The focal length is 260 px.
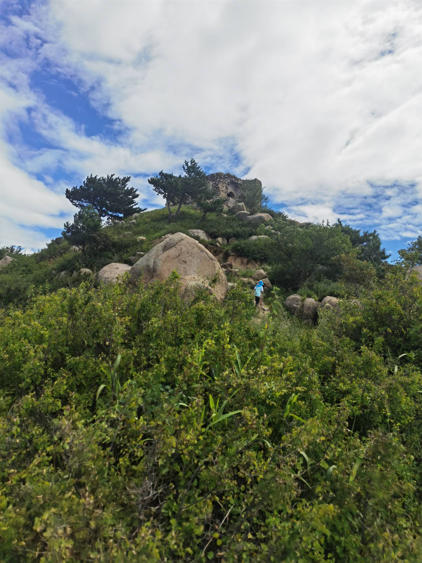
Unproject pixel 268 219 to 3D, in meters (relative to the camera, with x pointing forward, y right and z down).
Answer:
(32.00, 6.96, -7.56)

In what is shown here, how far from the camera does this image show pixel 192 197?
30.2 metres

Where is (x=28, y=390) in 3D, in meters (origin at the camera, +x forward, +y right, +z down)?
(2.57, -1.78, 1.07)

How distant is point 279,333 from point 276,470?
3.82 metres

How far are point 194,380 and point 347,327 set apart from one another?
166 inches

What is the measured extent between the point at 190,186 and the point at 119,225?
359 inches

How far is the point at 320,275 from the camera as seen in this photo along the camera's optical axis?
1644cm

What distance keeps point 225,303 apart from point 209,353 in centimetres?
183

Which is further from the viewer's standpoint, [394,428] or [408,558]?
[394,428]

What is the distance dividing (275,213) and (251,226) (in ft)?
34.7

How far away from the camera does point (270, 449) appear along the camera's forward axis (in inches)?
73.2

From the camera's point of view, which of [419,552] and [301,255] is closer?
[419,552]

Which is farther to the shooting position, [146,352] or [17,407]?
[146,352]

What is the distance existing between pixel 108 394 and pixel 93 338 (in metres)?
0.87

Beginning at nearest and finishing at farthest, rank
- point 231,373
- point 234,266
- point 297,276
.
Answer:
point 231,373 → point 297,276 → point 234,266

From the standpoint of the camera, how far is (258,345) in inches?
151

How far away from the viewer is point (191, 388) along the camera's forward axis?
7.99 feet

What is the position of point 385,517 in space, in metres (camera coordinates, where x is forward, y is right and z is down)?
(1.69, 1.12, 1.51)

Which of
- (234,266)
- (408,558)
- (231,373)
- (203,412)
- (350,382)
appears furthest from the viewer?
(234,266)

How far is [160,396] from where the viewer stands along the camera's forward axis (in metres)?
2.10

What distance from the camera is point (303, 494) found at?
197 centimetres

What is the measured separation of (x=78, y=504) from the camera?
141 centimetres

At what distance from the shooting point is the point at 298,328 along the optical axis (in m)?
7.80
